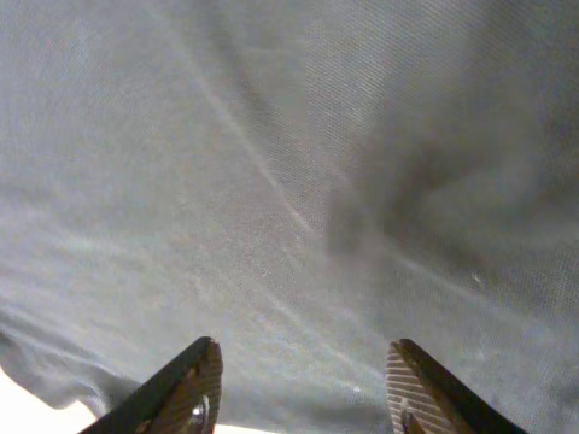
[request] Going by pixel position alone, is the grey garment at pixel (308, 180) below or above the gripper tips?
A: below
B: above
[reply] B
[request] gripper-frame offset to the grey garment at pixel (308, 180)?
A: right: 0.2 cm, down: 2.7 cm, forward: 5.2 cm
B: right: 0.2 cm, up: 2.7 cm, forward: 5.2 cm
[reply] B
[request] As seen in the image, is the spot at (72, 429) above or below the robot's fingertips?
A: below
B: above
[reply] A
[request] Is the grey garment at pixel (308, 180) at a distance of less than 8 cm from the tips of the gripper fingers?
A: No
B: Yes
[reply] B
